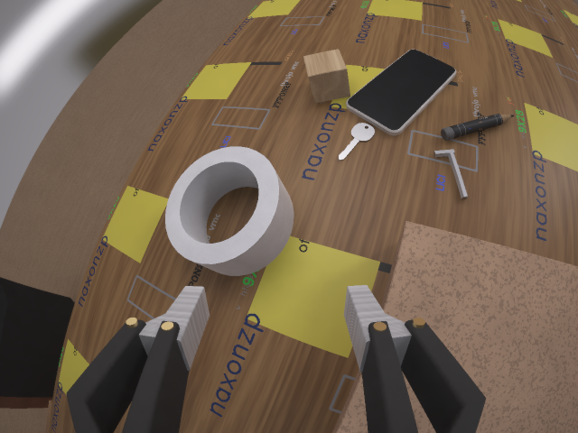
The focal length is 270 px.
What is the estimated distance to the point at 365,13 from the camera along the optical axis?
0.364 metres

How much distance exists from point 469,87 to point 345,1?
0.305 metres

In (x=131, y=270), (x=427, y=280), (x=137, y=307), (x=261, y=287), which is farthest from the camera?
(x=131, y=270)

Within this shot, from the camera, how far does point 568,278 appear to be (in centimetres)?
12.1

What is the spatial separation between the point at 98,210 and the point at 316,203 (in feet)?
6.425

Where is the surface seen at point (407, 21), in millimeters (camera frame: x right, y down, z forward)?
(191, -315, 334)

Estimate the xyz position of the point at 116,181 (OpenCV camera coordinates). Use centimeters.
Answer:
(-124.4, -25.0, 169.1)

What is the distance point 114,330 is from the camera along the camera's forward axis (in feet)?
0.838

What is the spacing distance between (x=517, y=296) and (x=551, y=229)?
118mm

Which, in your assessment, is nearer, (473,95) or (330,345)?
(330,345)

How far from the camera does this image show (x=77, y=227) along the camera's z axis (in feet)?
5.423

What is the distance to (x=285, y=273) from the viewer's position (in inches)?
9.21

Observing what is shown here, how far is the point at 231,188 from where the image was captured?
281 millimetres

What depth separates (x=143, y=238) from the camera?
29.2 centimetres

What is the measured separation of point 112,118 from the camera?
82.53 inches

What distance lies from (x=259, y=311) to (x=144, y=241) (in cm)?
16.5

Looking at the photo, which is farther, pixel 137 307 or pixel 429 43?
pixel 429 43
